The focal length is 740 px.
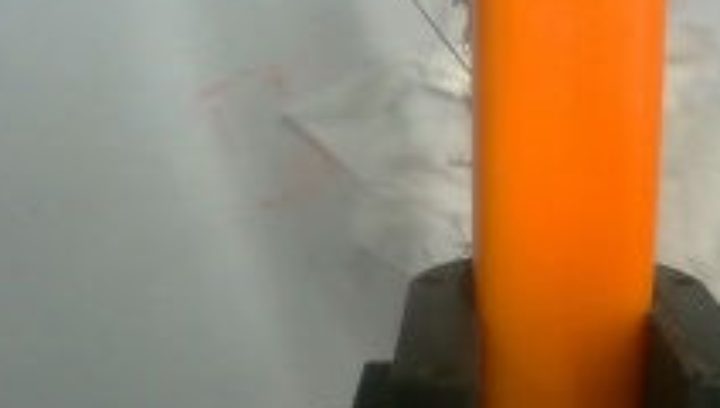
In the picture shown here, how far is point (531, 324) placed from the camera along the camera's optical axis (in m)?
0.085

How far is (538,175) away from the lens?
0.084 m

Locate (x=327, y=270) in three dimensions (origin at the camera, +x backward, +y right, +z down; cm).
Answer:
(-22.6, -0.9, 2.0)

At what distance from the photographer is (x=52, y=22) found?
25.8 centimetres

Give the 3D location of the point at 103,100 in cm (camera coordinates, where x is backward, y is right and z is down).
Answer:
(-24.9, -7.7, -3.1)

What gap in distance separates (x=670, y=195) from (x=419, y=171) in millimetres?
81

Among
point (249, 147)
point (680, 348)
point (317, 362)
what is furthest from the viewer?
point (249, 147)

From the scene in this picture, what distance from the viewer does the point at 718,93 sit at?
235 mm

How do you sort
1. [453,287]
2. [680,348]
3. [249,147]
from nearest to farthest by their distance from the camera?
[680,348], [453,287], [249,147]

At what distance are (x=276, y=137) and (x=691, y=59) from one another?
0.455ft

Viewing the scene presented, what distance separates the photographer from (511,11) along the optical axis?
8.3cm

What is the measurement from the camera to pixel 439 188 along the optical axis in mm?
232

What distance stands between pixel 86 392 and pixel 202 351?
3.3 cm

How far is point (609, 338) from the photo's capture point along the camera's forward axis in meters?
0.084

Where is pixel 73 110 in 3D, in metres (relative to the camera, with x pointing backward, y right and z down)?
(-0.248, -0.086, -0.028)

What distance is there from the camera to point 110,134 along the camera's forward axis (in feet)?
0.804

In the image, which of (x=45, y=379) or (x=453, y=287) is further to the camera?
(x=45, y=379)

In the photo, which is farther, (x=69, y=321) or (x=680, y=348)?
(x=69, y=321)

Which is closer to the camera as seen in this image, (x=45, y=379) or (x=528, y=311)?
(x=528, y=311)

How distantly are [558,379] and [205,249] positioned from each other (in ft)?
0.531

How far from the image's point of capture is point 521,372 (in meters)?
0.086

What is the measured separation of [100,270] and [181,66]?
69 millimetres

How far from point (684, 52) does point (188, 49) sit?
16.2 cm
